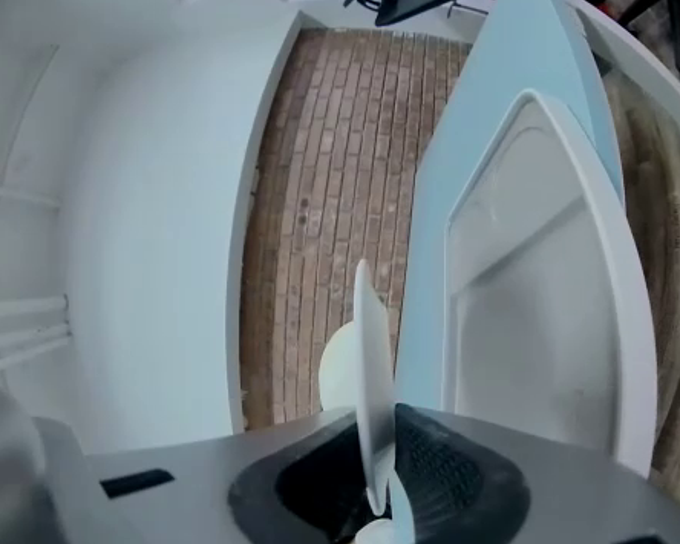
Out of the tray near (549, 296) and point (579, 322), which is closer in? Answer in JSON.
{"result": "point (579, 322)"}
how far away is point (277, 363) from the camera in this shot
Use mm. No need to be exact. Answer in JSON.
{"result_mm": 978}
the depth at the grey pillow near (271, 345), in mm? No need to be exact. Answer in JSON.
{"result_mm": null}
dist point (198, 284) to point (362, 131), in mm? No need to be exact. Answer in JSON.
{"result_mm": 924}
